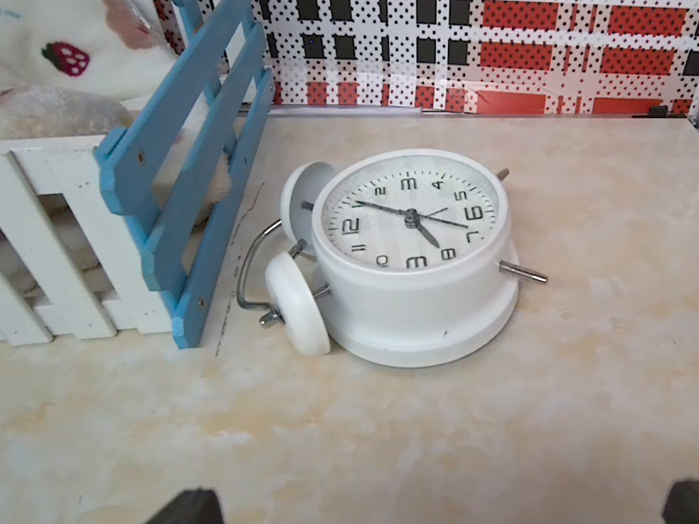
- range offset the point at (x=689, y=257) behind the point at (x=383, y=412): 4.4 centimetres
- nearer of the point at (x=532, y=235) and the white alarm clock located at (x=414, y=253): The white alarm clock located at (x=414, y=253)
- foreground pick, the point at (x=291, y=454) vs the point at (x=37, y=291): The point at (x=291, y=454)
